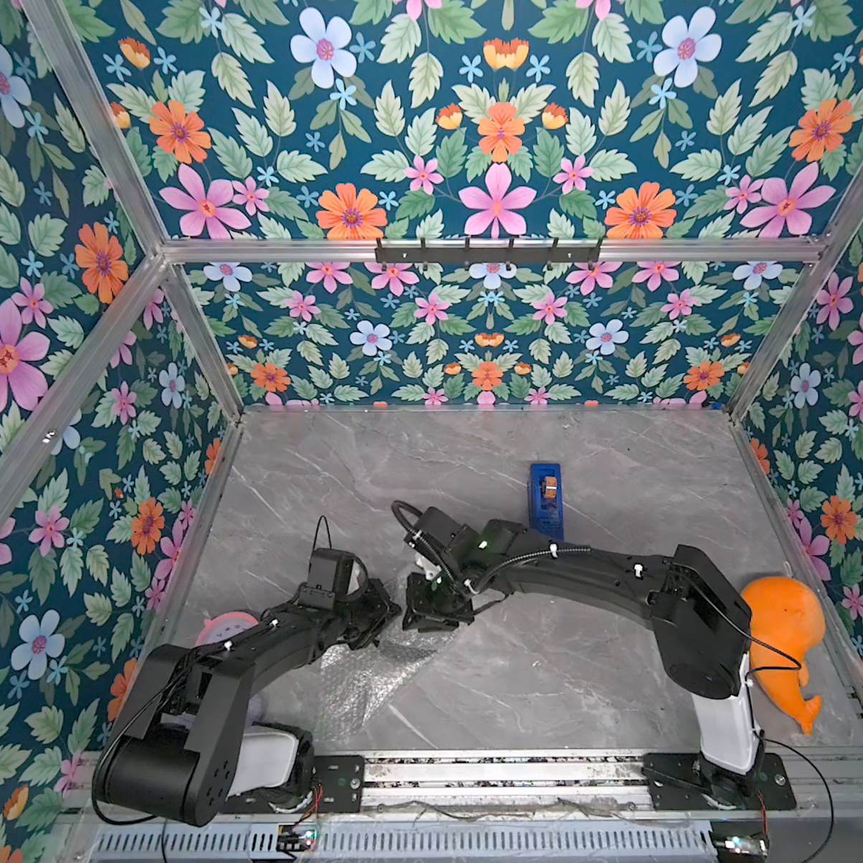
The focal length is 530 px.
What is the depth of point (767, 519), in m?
1.043
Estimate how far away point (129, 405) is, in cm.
90.0
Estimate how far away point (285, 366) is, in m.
1.176
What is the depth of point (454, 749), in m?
0.783
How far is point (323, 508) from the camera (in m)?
1.060
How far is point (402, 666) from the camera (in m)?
0.833
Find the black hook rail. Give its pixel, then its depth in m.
(467, 254), 0.936 m
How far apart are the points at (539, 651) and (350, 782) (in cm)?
34.6
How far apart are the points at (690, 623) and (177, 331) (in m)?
1.038
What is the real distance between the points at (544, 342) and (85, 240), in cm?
82.1
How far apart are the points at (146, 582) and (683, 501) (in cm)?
103.7
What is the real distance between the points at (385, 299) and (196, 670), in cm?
76.4
